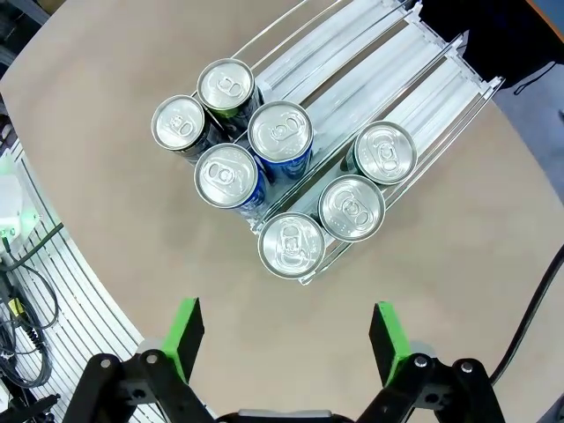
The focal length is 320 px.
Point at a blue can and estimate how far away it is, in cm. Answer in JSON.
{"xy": [280, 128], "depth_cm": 24.2}
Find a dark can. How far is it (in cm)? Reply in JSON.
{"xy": [227, 90], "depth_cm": 26.1}
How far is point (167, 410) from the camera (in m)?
0.078
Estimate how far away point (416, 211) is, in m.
0.370
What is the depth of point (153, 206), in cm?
39.4
